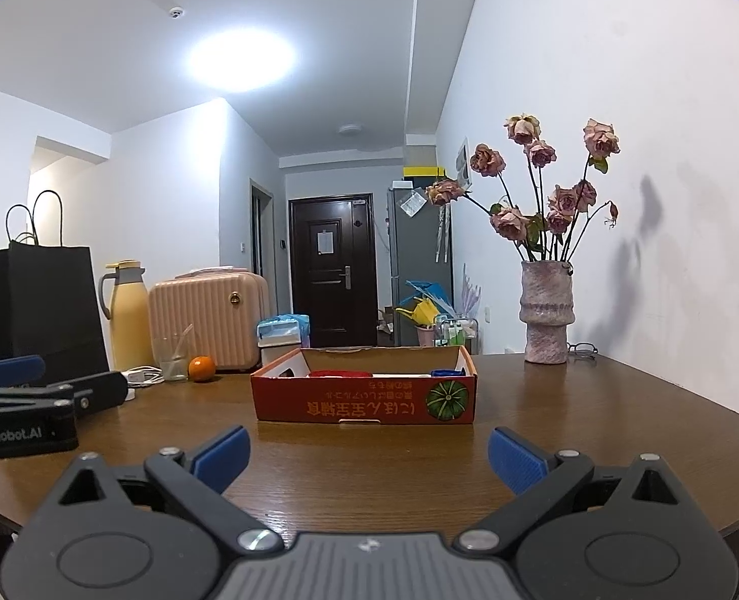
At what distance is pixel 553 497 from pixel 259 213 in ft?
15.063

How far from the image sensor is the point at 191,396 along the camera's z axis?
2.198ft

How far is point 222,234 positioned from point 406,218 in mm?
1632

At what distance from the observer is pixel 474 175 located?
89.05 inches

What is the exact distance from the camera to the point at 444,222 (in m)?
3.352

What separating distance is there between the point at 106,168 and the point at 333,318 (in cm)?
351.4

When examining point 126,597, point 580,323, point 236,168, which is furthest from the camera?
point 236,168

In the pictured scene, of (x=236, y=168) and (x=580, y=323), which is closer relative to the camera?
(x=580, y=323)

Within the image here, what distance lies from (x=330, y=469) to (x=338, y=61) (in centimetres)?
306.4

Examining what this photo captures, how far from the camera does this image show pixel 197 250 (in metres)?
2.956

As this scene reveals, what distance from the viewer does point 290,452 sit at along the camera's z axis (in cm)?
42.6

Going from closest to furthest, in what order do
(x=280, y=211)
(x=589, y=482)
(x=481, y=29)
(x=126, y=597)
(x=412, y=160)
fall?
(x=126, y=597) < (x=589, y=482) < (x=481, y=29) < (x=412, y=160) < (x=280, y=211)

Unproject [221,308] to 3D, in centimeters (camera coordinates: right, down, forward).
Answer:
(-34.7, 1.4, 83.6)

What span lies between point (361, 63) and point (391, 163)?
238.2cm

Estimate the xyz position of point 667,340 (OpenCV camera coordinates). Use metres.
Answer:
(0.607, 0.063, 0.585)

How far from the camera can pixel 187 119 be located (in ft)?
9.608

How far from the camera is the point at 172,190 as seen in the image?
2.946m

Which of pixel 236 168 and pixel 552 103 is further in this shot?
pixel 236 168

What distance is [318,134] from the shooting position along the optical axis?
416.5 cm

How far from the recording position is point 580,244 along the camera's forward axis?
0.976 meters

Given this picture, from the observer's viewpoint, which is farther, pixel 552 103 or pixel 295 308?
pixel 295 308

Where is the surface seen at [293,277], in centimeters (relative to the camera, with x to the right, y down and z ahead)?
(-106.4, -32.7, 519.4)

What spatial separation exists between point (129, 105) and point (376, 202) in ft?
11.162
